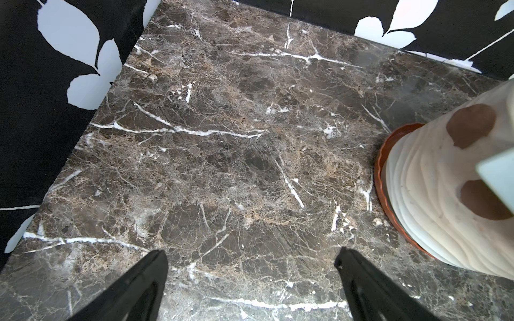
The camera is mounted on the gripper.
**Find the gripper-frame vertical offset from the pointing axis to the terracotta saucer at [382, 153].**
down by 0.045 metres

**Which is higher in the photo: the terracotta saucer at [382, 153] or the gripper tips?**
the terracotta saucer at [382, 153]

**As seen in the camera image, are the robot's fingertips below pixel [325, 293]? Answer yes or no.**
no

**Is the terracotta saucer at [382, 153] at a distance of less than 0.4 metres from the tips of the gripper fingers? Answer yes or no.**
yes

